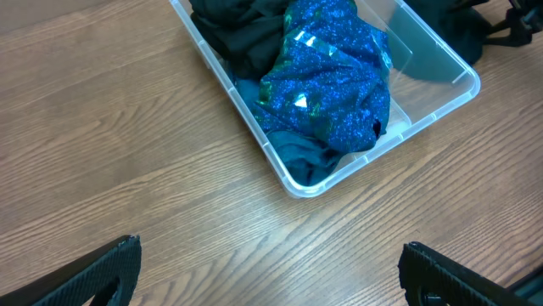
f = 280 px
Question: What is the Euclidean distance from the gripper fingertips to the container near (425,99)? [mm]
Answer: 401

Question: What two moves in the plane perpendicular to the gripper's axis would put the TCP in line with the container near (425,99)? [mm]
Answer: right: 227 and down: 34

